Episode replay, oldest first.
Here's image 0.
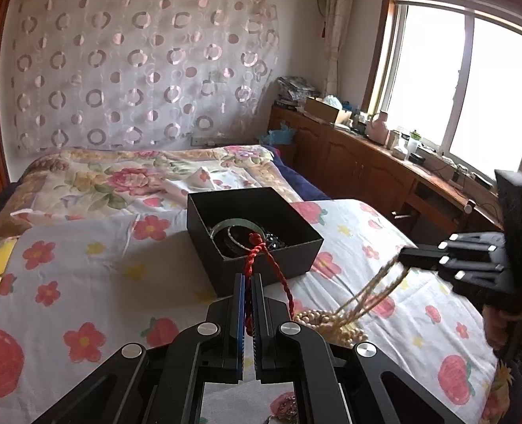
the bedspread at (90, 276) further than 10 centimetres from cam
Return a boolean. True
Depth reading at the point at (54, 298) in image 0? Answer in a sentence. Looking through the camera, the point at (54, 298) in image 0 is about 17.7 centimetres away.
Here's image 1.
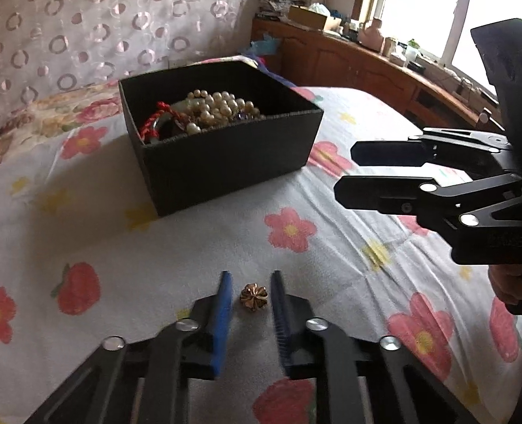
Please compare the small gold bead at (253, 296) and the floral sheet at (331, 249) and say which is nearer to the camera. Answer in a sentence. Between the small gold bead at (253, 296) and the floral sheet at (331, 249), the lens is nearest to the small gold bead.
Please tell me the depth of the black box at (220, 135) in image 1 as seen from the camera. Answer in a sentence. The distance from the camera to the black box at (220, 135) in image 1 is 12.9 centimetres.
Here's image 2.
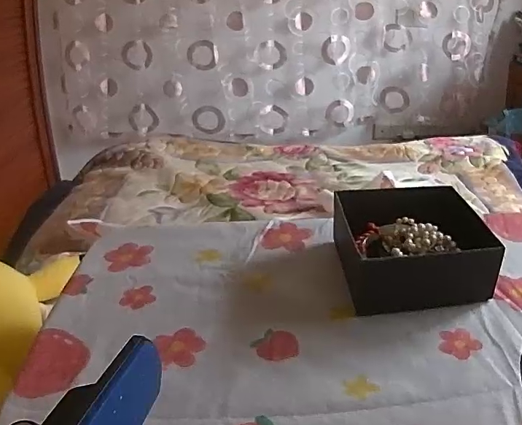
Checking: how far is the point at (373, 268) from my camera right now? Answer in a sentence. The camera is separated from the point at (373, 268) by 33.4 centimetres.
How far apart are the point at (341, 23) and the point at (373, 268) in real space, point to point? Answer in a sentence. The distance separating the point at (341, 23) and the point at (373, 268) is roughly 192.4 centimetres.
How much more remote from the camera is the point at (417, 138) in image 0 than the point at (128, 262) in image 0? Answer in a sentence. Subtracting the depth of the point at (128, 262) in image 0 from that of the point at (417, 138) in image 0 gives 113.7 centimetres.
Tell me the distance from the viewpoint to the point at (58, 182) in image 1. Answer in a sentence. The point at (58, 182) in image 1 has a depth from the camera of 15.5 centimetres.
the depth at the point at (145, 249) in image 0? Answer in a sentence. The distance between the camera and the point at (145, 249) in image 0 comes out to 28.0 centimetres.
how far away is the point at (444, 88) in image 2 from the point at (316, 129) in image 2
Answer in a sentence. The estimated distance from the point at (444, 88) in image 2 to the point at (316, 129) in image 2 is 69.5 centimetres.
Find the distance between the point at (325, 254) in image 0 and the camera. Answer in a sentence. The point at (325, 254) in image 0 has a depth from the camera of 34.7 centimetres.
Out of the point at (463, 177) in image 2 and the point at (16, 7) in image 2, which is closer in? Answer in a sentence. The nearer to the camera, of the point at (463, 177) in image 2 and the point at (16, 7) in image 2, is the point at (16, 7) in image 2.
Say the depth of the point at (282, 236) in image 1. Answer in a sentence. The camera sees the point at (282, 236) in image 1 at a depth of 15.6 centimetres.
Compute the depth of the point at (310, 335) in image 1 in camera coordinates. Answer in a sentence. From where the picture was taken, the point at (310, 335) in image 1 is about 7.3 centimetres away.
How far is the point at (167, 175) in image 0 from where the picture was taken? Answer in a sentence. Looking through the camera, the point at (167, 175) in image 0 is about 104.9 centimetres away.
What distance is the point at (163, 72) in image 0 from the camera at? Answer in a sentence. The depth of the point at (163, 72) in image 0 is 156.6 centimetres.
